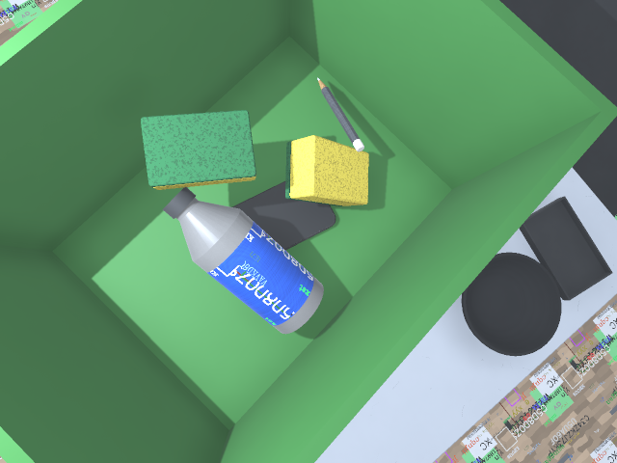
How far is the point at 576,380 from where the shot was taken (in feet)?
3.47

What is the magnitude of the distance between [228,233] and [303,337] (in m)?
0.16

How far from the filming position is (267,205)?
43.0 centimetres

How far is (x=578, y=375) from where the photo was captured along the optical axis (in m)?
1.06

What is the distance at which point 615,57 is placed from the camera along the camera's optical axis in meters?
0.51

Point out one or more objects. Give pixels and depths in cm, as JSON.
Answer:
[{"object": "pencil", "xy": [341, 117], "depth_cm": 41.3}, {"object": "tray", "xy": [565, 248], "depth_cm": 45.7}, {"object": "sponge", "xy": [326, 173], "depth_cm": 36.7}, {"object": "bottle", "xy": [247, 261], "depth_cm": 33.7}]

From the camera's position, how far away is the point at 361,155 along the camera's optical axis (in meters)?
0.41

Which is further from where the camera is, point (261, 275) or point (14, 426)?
point (261, 275)

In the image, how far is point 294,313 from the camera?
35.9 cm

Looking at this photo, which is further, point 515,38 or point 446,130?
point 446,130

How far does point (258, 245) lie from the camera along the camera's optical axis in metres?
0.34

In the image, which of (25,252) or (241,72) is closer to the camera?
(25,252)

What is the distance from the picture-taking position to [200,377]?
409mm

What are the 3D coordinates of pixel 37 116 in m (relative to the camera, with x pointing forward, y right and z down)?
(0.265, -0.195, -0.083)

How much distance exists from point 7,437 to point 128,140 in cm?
26.7

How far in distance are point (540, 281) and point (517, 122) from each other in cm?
22.0

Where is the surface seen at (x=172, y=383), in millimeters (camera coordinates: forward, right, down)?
(387, -143, 159)

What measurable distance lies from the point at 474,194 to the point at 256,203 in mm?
231
